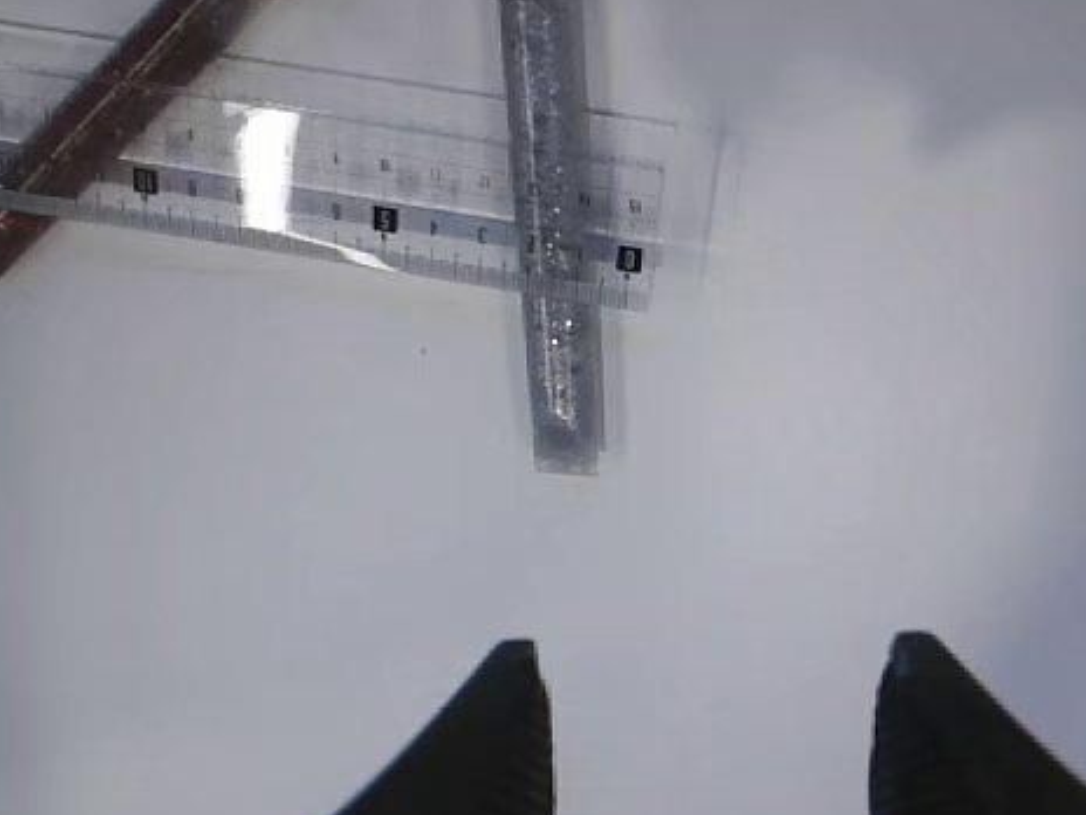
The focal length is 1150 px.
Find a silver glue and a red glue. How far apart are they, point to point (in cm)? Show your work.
Silver glue: pixel (544, 193), depth ≈ 22.7 cm
Red glue: pixel (127, 87), depth ≈ 23.1 cm
Gap across the image ≈ 8.6 cm
Depth gap = 23.1 - 22.7 = 0.4 cm
Total distance = √(gap across the image² + depth gap²) = √(8.6² + 0.4²) = 8.6 cm
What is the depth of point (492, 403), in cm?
25.7
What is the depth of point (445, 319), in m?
0.251
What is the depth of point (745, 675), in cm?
27.2
